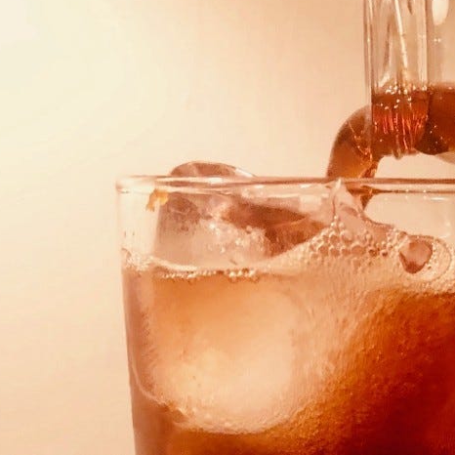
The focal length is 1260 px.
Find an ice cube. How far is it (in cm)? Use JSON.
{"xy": [221, 351], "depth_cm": 18.4}
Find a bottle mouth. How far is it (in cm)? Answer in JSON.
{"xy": [397, 50], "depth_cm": 20.9}
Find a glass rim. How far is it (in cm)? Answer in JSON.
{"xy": [324, 181], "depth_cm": 18.1}
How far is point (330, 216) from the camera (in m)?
0.183
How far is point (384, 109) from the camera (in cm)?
20.8
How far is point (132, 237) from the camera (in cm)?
19.8
